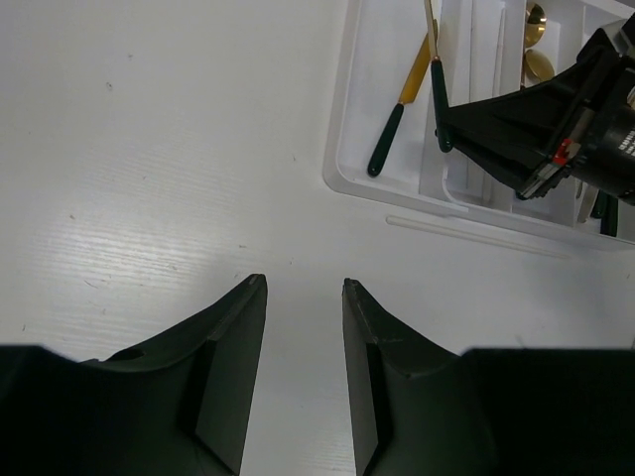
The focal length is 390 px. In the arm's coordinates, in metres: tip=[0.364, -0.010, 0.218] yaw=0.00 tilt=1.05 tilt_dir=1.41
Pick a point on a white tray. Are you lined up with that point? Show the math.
White tray: at (424, 178)
Going straight down, the gripper lands at: (248, 291)
Gap right in the image ≈ 0.167 m
Gap up in the image ≈ 0.114 m
Image right, in the arm's axes = (cos(yaw), sin(yaw)) = (cos(0.00), sin(0.00)) = (1.000, 0.000)
Image up, in the arm's axes = (-sin(yaw), cos(yaw)) = (0.000, 1.000)
Move = gap right × image right + gap up × image up = 0.167 × (1.000, 0.000) + 0.114 × (0.000, 1.000) = (0.167, 0.114) m
Target = tip + move = (0.364, -0.010) + (0.167, 0.114) = (0.531, 0.104) m
Distance to move = √(0.167² + 0.114²) = 0.202 m
Lined up (within 0.02 m)? 0.202 ≥ 0.02, so no
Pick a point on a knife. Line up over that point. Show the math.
Knife: at (418, 73)
Going straight down, the gripper lands at: (248, 291)
Gap right in the image ≈ 0.164 m
Gap up in the image ≈ 0.227 m
Image right, in the arm's axes = (cos(yaw), sin(yaw)) = (cos(0.00), sin(0.00)) = (1.000, 0.000)
Image up, in the arm's axes = (-sin(yaw), cos(yaw)) = (0.000, 1.000)
Move = gap right × image right + gap up × image up = 0.164 × (1.000, 0.000) + 0.227 × (0.000, 1.000) = (0.164, 0.227) m
Target = tip + move = (0.364, -0.010) + (0.164, 0.227) = (0.528, 0.217) m
Distance to move = √(0.164² + 0.227²) = 0.280 m
Already lined up (within 0.02 m)? 0.280 ≥ 0.02, so no
